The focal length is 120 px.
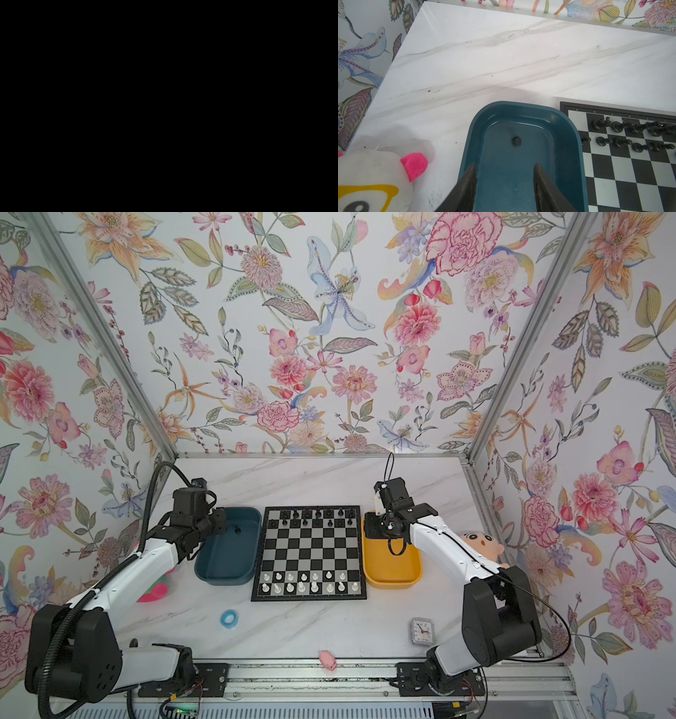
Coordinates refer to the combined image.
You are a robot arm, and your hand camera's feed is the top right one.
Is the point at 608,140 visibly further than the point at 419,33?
No

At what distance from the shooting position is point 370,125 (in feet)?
0.76

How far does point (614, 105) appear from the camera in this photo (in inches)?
10.47

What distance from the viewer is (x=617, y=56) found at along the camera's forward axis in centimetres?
31.3

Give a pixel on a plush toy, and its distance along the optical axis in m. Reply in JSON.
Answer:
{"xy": [371, 174], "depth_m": 0.148}

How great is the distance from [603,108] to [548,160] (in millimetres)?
150

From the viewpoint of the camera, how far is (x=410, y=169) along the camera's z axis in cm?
18.1

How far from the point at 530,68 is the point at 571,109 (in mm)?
126

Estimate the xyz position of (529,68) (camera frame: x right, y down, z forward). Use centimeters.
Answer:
(5.8, -7.8, 28.9)

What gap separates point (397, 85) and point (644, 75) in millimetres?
588

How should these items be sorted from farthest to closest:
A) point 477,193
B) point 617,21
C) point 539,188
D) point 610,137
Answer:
point 617,21 > point 610,137 > point 477,193 > point 539,188

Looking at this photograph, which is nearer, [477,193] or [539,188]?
[539,188]

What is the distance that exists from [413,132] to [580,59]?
0.41 metres

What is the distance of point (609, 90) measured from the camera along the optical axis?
278 millimetres

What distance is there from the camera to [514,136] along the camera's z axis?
229 mm

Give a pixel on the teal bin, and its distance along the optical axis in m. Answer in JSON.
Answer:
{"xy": [520, 105], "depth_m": 0.186}

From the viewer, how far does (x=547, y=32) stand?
13.00 inches

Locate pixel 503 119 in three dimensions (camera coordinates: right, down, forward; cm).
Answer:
(-0.3, 3.0, 23.5)

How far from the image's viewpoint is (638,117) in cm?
23.7
